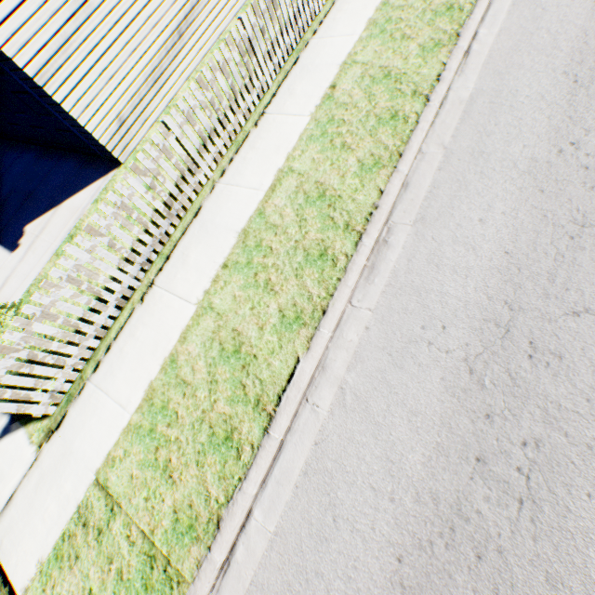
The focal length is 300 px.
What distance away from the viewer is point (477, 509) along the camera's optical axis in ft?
8.91

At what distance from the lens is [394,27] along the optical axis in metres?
5.71

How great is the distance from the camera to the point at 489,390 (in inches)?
120

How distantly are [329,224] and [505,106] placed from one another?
10.1 feet

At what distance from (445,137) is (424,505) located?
15.7 ft

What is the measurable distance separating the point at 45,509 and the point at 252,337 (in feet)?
12.0

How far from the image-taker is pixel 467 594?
252 centimetres

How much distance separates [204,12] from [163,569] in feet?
36.8

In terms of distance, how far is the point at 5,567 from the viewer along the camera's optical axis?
3902mm

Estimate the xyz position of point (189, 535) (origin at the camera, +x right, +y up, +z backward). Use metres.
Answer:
(-1.21, -2.66, -3.32)

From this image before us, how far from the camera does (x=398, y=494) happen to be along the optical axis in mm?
2951

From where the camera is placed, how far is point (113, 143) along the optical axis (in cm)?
685

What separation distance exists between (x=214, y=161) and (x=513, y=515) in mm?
6849

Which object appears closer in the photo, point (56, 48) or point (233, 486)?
point (233, 486)

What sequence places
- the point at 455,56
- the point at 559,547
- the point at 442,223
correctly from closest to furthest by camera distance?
the point at 559,547 → the point at 442,223 → the point at 455,56

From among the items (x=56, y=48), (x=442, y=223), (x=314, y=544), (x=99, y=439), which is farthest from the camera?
(x=56, y=48)

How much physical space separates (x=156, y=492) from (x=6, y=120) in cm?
1110

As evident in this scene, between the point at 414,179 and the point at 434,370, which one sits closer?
the point at 434,370

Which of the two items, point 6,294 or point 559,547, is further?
point 6,294

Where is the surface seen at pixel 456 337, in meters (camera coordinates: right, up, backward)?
(1.79, -0.44, -3.34)

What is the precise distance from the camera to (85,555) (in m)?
3.62

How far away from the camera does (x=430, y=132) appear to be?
459cm

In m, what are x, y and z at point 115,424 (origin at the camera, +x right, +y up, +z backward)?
(-2.58, -1.80, -4.23)
